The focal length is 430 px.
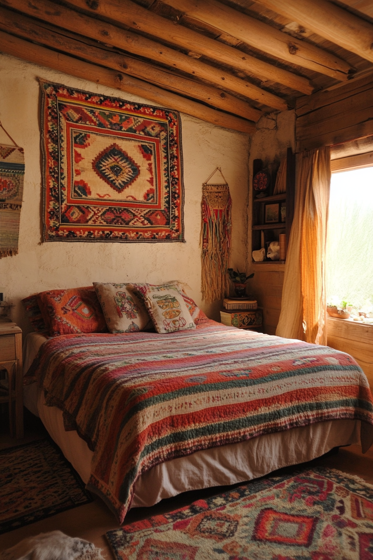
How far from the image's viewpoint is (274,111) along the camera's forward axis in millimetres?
4035

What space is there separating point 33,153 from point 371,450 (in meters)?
3.09

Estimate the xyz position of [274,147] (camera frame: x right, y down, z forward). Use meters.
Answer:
(0.82, -1.24, 4.05)

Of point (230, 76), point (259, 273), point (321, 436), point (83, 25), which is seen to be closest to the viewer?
point (321, 436)

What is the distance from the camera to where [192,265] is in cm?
406

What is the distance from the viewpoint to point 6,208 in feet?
10.4

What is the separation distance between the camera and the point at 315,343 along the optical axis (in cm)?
343

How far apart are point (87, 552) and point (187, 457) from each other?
0.52 m

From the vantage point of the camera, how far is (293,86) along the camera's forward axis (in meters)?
3.44

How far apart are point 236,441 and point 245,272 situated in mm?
2550

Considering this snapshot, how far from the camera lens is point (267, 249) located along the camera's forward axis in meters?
4.13

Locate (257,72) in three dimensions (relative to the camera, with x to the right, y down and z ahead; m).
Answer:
(0.54, -1.58, 3.31)

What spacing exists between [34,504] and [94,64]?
310 cm

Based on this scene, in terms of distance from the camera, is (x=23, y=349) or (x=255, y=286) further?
(x=255, y=286)

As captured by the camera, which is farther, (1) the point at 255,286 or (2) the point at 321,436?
(1) the point at 255,286

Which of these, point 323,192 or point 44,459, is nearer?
point 44,459

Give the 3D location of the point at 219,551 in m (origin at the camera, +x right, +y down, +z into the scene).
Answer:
(0.13, 1.03, 1.65)

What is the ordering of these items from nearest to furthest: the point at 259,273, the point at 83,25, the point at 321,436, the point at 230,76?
the point at 321,436, the point at 83,25, the point at 230,76, the point at 259,273

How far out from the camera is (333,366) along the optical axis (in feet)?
7.74

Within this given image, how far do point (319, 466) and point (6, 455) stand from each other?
1759 mm

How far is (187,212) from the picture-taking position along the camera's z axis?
4.02 meters

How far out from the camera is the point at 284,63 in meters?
3.32

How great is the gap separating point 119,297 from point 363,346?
1.83 metres
